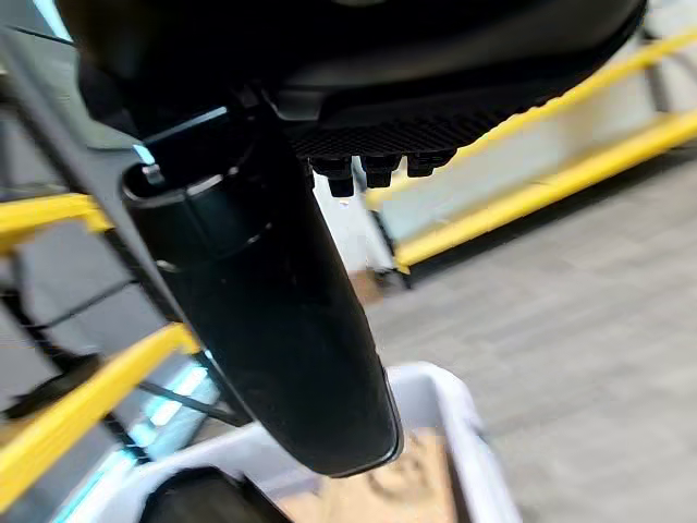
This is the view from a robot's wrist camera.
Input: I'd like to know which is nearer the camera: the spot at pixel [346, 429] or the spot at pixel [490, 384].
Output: the spot at pixel [346, 429]
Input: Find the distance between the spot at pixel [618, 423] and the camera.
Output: approx. 65.6 centimetres
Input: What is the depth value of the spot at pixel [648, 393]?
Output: approx. 67.5 centimetres
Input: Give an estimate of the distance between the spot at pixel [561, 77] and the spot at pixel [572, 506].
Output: approx. 77.8 centimetres
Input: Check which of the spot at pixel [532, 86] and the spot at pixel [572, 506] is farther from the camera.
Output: the spot at pixel [572, 506]
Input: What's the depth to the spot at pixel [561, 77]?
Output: approx. 4.7 centimetres
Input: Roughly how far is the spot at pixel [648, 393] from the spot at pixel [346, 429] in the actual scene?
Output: approx. 89.4 centimetres
